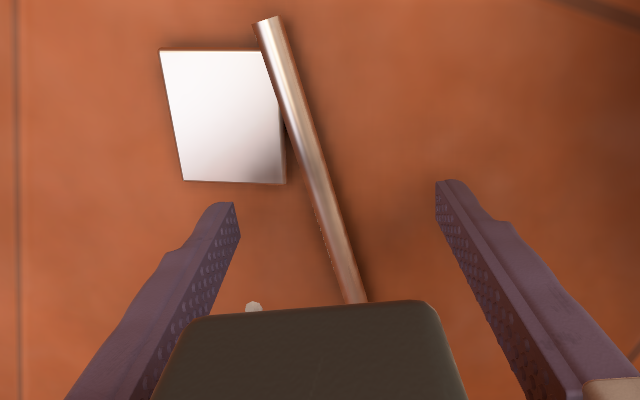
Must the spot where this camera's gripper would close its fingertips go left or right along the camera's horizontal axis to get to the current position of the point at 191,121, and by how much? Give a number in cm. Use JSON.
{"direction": "left", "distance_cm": 6.1}

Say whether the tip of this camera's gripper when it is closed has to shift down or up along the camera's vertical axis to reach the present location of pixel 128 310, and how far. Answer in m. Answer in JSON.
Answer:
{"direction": "down", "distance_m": 0.025}

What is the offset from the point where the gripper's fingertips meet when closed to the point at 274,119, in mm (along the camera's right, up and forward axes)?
(-25, 38, 4)

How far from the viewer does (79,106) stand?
18.2 cm

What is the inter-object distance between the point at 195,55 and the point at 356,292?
13.1 cm

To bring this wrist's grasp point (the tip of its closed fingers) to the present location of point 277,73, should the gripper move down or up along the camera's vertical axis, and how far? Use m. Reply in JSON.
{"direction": "up", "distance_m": 0.053}

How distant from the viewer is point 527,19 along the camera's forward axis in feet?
0.535

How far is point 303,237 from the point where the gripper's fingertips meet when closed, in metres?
0.044

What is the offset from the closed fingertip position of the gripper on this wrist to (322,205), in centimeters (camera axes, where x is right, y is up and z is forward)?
(-0.5, 0.1, 1.6)

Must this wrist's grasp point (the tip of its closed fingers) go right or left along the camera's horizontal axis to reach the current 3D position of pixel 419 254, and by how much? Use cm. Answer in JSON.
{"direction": "right", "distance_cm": 4.5}

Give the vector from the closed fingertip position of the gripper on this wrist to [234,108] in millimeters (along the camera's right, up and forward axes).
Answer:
(-42, 42, 3)

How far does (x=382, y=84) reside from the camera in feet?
0.574

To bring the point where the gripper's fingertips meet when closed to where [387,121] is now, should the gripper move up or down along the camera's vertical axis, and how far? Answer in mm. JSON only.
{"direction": "up", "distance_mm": 39}

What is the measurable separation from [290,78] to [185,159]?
62 millimetres

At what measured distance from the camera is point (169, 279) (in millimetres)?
118

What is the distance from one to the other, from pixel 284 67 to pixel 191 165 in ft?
0.209

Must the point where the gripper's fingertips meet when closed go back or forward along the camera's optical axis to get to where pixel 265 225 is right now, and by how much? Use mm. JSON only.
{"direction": "forward", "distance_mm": 36}

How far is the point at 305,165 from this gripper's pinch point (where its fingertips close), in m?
0.024

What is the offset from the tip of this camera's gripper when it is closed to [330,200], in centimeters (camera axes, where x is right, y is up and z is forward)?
(-0.1, 0.4, 1.6)

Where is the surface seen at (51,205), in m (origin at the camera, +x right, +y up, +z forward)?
(-0.133, -0.003, 0.203)
